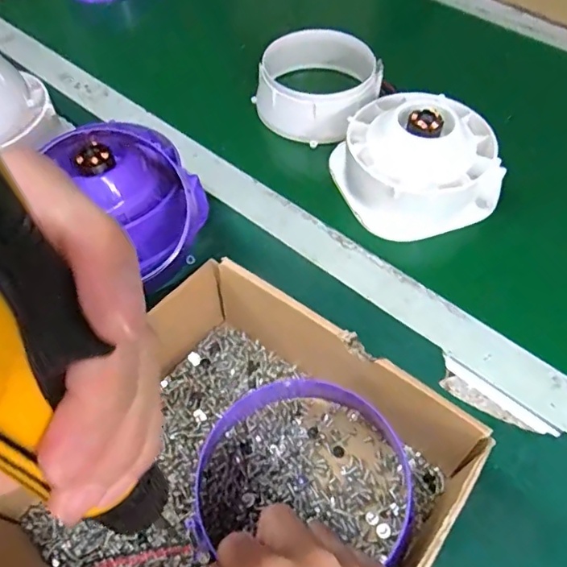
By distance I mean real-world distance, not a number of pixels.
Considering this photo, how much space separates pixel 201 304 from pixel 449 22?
0.505m

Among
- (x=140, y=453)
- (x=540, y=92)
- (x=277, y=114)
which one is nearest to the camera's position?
(x=140, y=453)

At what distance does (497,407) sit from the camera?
361 millimetres

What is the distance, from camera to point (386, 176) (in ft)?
1.469

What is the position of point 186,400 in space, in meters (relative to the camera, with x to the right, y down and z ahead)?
(-0.066, 0.080, 0.357)

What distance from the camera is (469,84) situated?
652 millimetres

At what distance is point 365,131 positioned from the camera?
464 mm

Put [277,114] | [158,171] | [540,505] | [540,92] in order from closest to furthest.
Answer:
[540,505]
[158,171]
[277,114]
[540,92]

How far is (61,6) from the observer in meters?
0.745

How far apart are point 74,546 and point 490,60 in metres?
0.648

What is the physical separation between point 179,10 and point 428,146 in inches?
22.17

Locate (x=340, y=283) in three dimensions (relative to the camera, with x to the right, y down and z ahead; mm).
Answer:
(46, 0, 421)

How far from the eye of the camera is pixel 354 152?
457 millimetres

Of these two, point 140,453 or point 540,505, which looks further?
point 540,505

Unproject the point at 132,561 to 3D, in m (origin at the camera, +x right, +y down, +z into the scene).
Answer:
(-0.086, 0.158, 0.299)

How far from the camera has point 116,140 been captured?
41.3 cm

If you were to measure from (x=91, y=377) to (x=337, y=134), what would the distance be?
44.2 cm

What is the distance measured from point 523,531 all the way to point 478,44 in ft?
1.784

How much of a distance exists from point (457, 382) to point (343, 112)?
271 mm

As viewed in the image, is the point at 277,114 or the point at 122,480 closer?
the point at 122,480

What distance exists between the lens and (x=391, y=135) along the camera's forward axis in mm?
447

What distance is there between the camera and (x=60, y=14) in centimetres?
75.5

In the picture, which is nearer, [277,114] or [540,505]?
[540,505]
